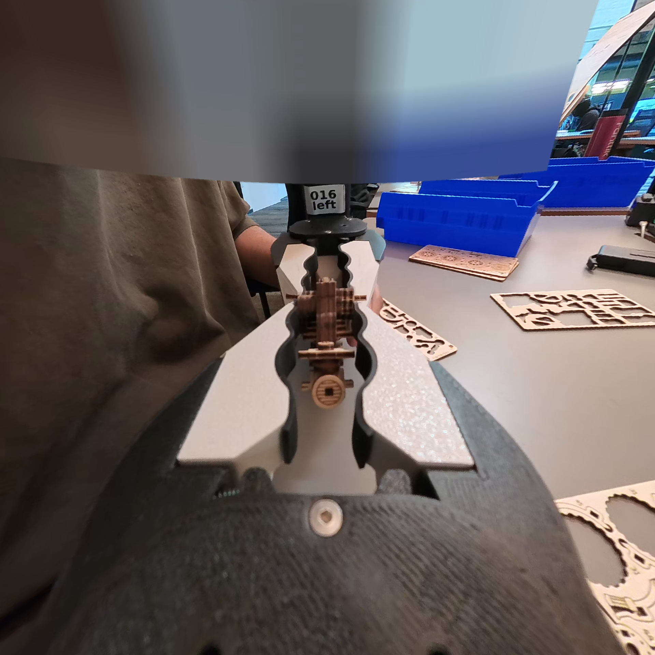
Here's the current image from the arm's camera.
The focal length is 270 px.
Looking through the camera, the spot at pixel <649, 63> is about one hundred seven centimetres away.
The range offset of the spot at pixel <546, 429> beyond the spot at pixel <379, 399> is fourteen centimetres.
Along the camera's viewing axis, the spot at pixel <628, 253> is forty-four centimetres out.
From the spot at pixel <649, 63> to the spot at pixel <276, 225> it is three hundred thirteen centimetres.
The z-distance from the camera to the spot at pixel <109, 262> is seventeen centimetres.
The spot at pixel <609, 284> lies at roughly forty centimetres from the camera.
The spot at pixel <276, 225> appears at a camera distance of three hundred fifty-three centimetres.
